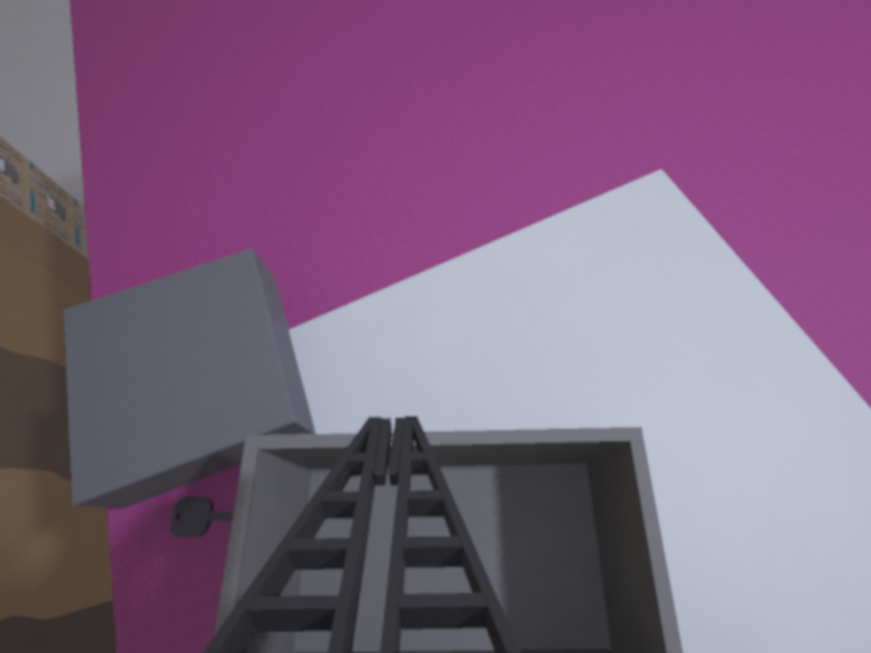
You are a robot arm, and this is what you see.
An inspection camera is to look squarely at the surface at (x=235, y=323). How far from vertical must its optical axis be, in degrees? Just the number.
0
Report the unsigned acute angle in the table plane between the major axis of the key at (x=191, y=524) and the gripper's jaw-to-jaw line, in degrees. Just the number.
2
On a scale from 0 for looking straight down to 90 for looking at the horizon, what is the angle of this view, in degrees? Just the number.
24
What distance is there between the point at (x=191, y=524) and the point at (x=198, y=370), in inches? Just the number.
3.6
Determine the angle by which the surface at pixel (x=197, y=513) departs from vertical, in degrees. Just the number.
90
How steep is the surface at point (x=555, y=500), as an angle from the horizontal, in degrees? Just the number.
0
